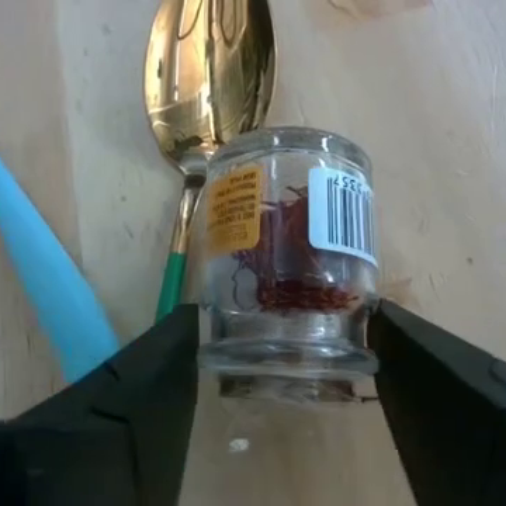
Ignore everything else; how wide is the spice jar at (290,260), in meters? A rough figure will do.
approximately 0.04 m

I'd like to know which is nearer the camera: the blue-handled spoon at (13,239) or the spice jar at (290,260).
the spice jar

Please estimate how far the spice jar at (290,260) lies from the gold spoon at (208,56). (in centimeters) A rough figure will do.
approximately 7 cm

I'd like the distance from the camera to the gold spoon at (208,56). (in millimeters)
approximately 132 mm

